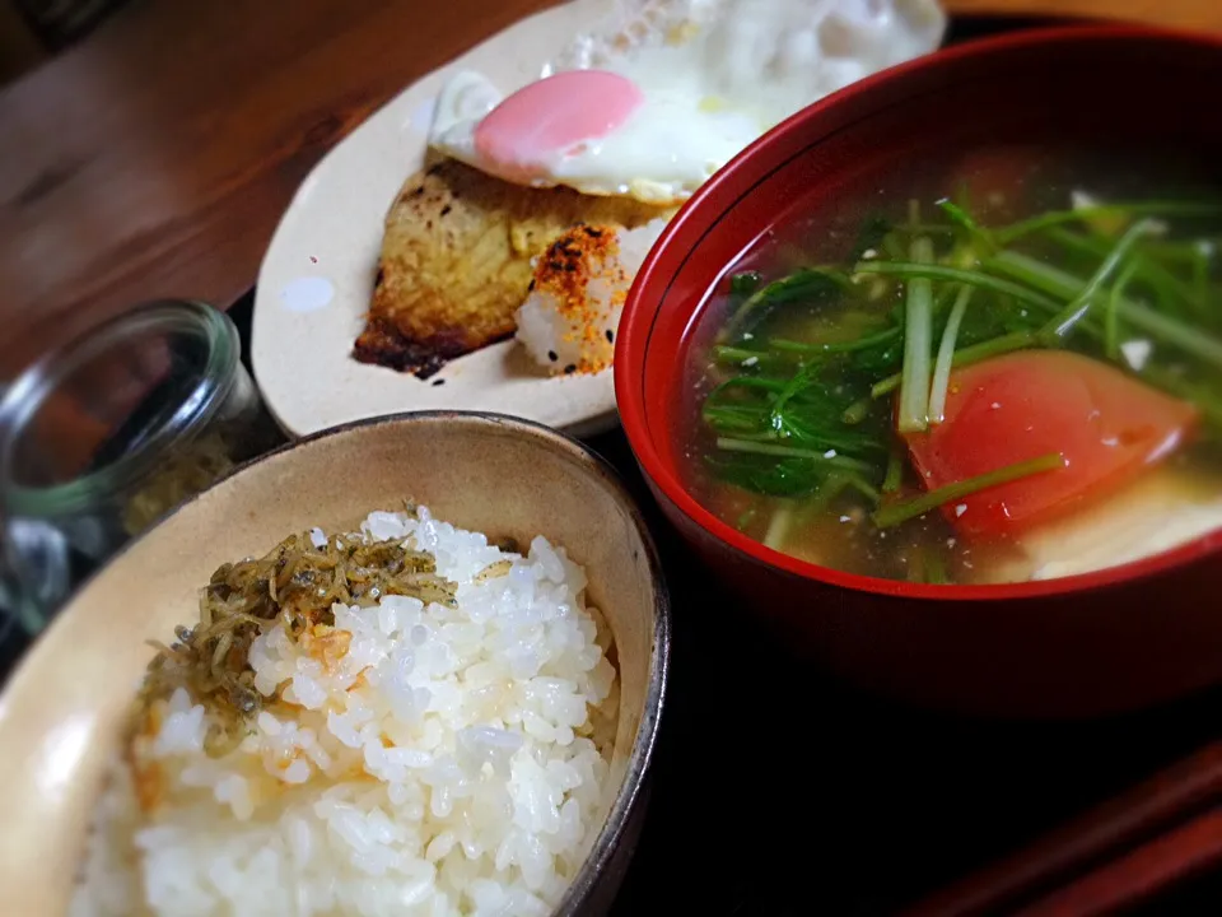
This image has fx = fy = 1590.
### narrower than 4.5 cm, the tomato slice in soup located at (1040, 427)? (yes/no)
yes

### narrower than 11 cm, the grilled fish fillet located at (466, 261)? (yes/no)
yes

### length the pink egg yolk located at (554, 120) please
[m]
~0.041 m

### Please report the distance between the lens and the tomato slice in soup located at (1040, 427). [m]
~0.278 m

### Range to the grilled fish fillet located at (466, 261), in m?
~0.387 m

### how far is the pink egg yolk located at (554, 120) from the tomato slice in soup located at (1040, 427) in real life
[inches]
~6.1 in

